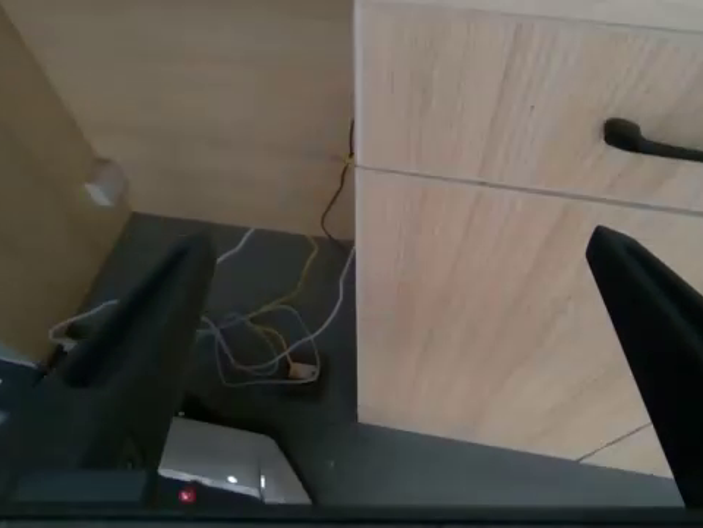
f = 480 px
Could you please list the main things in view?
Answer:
Wooden drawers, cables, dark floor, grey-white object
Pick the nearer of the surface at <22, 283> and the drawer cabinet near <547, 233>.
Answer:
the drawer cabinet near <547, 233>
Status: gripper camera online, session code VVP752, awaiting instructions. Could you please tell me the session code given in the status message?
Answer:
The session code is VVP752.
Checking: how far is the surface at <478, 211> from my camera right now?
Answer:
320 millimetres
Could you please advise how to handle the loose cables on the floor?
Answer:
Lift gently, without tugging
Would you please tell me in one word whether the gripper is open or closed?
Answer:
Open
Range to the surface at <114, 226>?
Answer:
1323 millimetres
